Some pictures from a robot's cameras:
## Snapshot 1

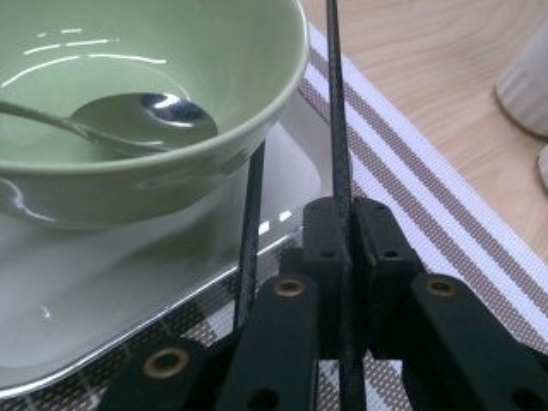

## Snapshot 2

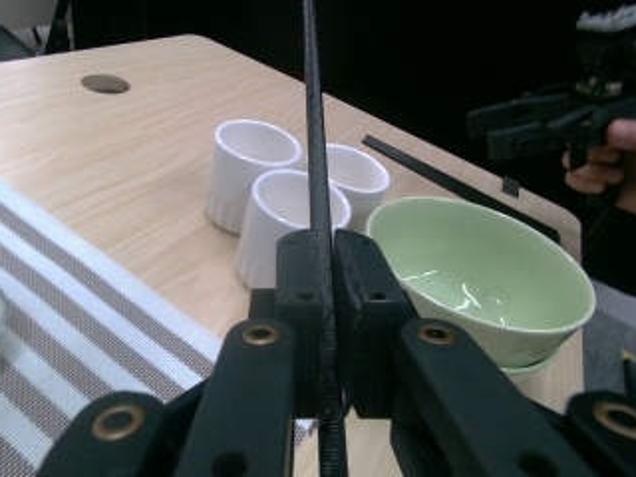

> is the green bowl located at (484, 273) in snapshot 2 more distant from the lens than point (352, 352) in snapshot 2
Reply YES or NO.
YES
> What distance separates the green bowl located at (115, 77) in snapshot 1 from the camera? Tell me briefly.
Roughly 15.8 cm.
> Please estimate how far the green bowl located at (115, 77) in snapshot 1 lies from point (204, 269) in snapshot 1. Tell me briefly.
Roughly 8.8 cm.
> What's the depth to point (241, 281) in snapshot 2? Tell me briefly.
Maybe 29.2 cm.
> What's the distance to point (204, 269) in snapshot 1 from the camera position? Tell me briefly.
It's 13.7 cm away.
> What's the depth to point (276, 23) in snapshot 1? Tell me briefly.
I'd estimate 12.3 cm.
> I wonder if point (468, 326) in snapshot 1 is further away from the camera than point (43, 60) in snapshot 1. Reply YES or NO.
NO
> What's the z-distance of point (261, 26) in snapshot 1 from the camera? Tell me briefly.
Point (261, 26) in snapshot 1 sits about 13.0 cm away.
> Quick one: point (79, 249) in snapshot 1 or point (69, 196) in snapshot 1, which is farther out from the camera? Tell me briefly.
Point (79, 249) in snapshot 1 is the more distant one.
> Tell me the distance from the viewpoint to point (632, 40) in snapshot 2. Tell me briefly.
Looks like 35.1 cm.
